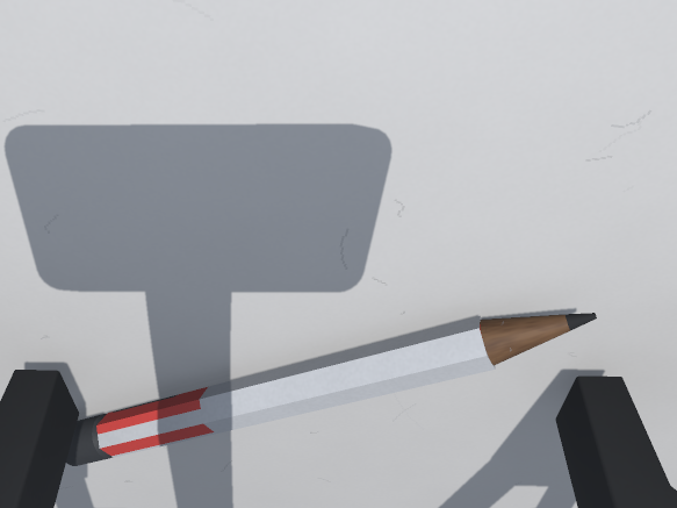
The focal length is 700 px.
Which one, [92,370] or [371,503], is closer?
[92,370]

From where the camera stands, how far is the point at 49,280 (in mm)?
120

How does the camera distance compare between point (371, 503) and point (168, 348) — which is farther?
point (371, 503)

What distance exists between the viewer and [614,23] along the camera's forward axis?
84 millimetres

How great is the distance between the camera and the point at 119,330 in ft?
0.431

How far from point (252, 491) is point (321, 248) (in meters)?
0.099

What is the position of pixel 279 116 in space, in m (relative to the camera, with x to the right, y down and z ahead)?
(-0.008, -0.018, 0.093)

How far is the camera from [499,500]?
19.1 cm

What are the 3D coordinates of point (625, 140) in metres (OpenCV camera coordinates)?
(0.039, -0.016, 0.097)

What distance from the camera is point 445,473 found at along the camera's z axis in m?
0.178

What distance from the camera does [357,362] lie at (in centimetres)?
13.0

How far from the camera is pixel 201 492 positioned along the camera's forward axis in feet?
0.617

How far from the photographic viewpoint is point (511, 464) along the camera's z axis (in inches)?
6.85

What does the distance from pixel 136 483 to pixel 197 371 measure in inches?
2.38

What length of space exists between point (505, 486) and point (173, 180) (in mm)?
127

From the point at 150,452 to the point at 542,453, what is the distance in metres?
0.094
